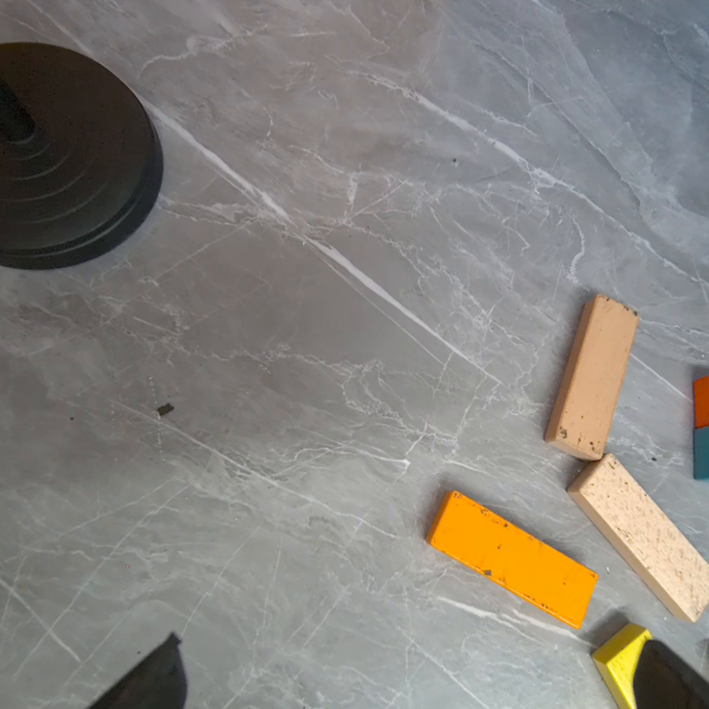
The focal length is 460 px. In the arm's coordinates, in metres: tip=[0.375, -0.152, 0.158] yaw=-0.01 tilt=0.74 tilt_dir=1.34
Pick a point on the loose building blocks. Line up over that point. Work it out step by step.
Loose building blocks: pixel (643, 535)
Where the gripper would land: (360, 589)
Error right in the picture ≈ 0.147 m
Error up in the picture ≈ 0.023 m
Picture right, in the arm's axes = (cos(yaw), sin(yaw)) = (cos(-0.01), sin(-0.01)) = (1.000, -0.010)
Picture up, in the arm's axes = (-sin(yaw), cos(yaw)) = (0.010, 1.000)
Move = error right × picture right + error up × picture up = 0.147 × (1.000, -0.010) + 0.023 × (0.010, 1.000) = (0.147, 0.022) m
New position = tip + move = (0.375, -0.152) + (0.147, 0.022) = (0.522, -0.130) m
Length of the move = √(0.147² + 0.022²) = 0.149 m
Lined up before moving (within 0.02 m)? 0.149 ≥ 0.02, so no
